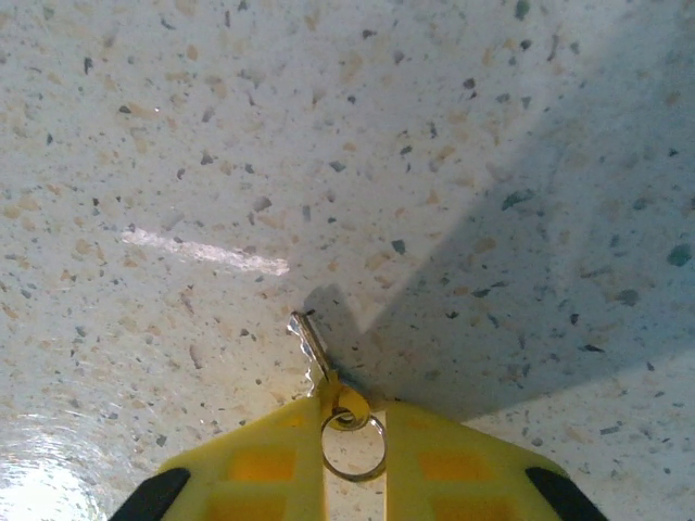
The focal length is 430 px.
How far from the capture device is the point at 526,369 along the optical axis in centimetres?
8.3

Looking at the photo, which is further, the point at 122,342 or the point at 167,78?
the point at 122,342

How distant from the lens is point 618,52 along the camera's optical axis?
6.0cm

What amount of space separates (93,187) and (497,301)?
8.0cm

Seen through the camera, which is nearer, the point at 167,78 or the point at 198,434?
the point at 167,78

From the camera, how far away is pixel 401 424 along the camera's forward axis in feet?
0.257

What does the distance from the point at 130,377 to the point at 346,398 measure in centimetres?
5.2

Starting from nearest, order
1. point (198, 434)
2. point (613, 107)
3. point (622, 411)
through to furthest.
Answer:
point (613, 107) < point (622, 411) < point (198, 434)

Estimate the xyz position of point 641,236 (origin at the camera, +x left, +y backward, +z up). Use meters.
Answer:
(-0.049, -0.070, 0.005)

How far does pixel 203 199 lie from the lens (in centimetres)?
7.9

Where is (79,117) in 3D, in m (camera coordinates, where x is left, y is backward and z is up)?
(0.049, -0.077, 0.027)

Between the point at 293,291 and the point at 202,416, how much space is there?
43mm

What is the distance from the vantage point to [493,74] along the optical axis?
0.064 metres

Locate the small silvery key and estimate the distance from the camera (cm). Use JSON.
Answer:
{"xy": [317, 353], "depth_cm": 8.9}

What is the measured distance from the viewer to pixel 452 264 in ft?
0.252

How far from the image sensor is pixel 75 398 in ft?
0.348

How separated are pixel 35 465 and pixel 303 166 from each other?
11.9 centimetres

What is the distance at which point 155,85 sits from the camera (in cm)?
7.2
